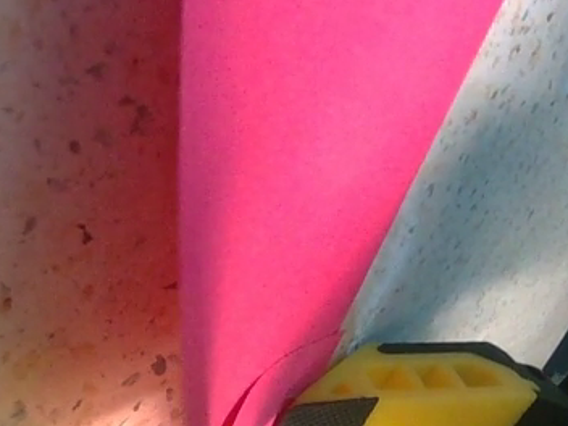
Input: How far do you reckon pixel 542,91 is from the sheet located at 328,134 (centimetres)? Just the number.
Output: 10.5
Input: What is the distance between the camera and the sheet located at 328,134 (centimetres)? Just the number.
Output: 10.7
Input: Farther one, pixel 433,279 or pixel 99,221?
Output: pixel 433,279
